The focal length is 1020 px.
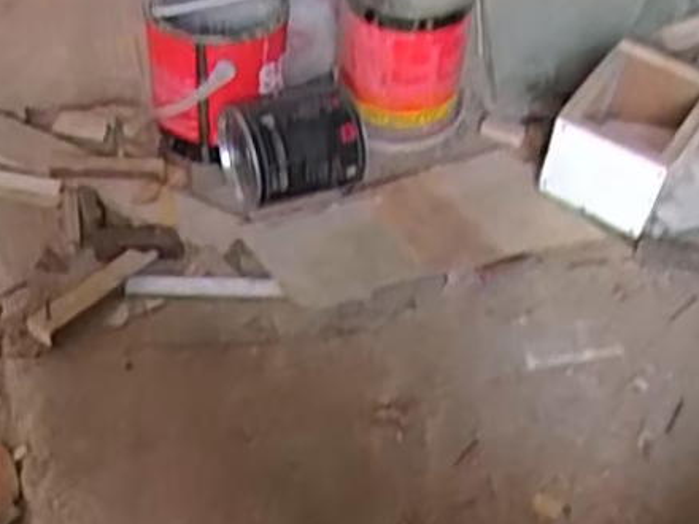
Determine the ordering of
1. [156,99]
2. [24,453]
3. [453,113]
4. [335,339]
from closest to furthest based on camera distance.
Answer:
1. [24,453]
2. [335,339]
3. [156,99]
4. [453,113]

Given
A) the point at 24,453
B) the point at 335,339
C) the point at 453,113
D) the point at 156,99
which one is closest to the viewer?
the point at 24,453

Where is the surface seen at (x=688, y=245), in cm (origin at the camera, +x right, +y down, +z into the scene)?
(36.1, -1.8, 108.5)

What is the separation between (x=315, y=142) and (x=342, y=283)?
157 millimetres

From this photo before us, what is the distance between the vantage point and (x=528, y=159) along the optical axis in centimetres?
115.3

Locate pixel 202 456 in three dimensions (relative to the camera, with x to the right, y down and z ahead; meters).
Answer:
(-0.123, 0.162, 0.844)

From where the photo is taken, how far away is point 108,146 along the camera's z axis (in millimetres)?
1114

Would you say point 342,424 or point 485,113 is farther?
point 485,113

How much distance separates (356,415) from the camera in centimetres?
87.2

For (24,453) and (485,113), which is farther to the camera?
(485,113)

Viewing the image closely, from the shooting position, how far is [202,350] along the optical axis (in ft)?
3.050

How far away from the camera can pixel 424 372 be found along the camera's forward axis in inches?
36.50

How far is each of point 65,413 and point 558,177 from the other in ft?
1.842

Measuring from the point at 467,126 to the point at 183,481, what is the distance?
574 mm

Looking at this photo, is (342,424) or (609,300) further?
(609,300)

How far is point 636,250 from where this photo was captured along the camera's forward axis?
1.067 m

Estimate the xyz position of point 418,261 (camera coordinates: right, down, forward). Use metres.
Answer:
(0.069, -0.001, 1.023)

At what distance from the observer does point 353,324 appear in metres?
0.969

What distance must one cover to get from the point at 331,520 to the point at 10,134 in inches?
23.67

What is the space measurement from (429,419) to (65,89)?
59.5 centimetres

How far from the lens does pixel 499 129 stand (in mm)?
1212

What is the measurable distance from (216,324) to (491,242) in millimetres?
302

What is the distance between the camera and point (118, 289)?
3.138 ft
